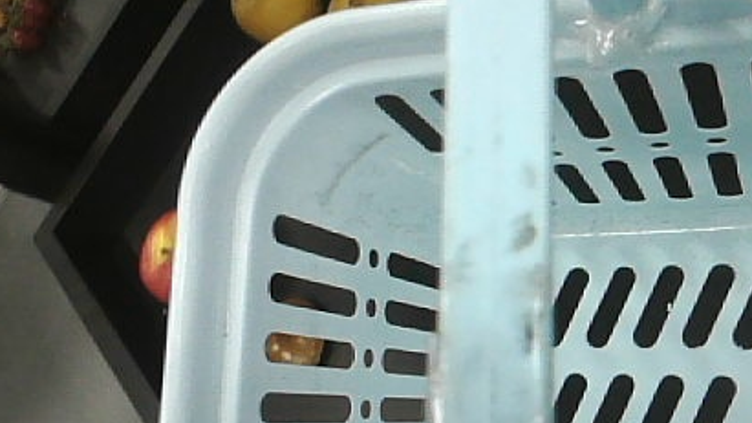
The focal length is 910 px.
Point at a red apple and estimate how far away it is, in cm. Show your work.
Location: (158, 251)
Edges: (152, 294), (162, 217)
Size in the image = sqrt((162 - 152)**2 + (294 - 217)**2) = 78 px
Physical size ~ 6.8 cm
Distance = focal length * physical size / size in the image = 910 * 6.8 / 78 = 79.3 cm
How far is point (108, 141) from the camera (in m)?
0.910
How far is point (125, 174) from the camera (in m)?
0.941
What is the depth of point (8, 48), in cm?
115.9
